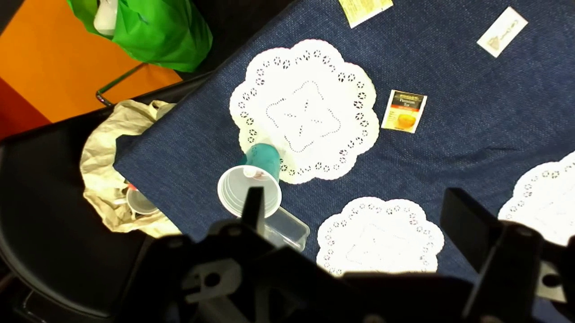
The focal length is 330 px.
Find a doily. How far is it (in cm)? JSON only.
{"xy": [302, 101], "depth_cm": 54.4}
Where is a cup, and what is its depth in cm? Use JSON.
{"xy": [256, 172], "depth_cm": 50.0}
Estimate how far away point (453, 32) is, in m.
0.475
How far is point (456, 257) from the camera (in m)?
0.644
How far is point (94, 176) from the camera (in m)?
0.761
